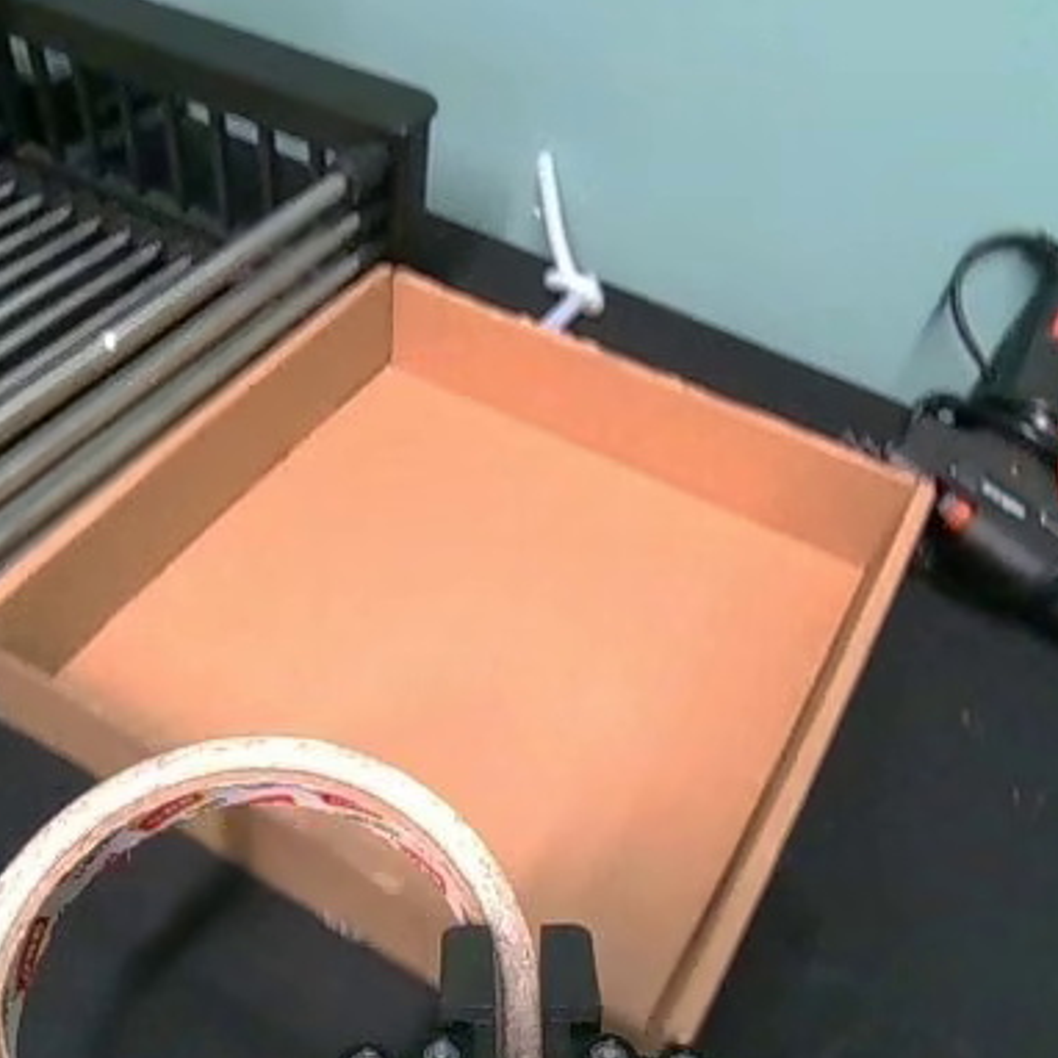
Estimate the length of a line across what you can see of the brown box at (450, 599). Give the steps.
Actual size: about 20.0 cm
Edges: (149, 452), (813, 777)
Apparent size = sqrt((813 - 149)^2 + (777 - 452)^2) = 739 px
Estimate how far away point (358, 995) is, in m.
0.255
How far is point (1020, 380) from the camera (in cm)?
34.2
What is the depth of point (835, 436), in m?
0.401
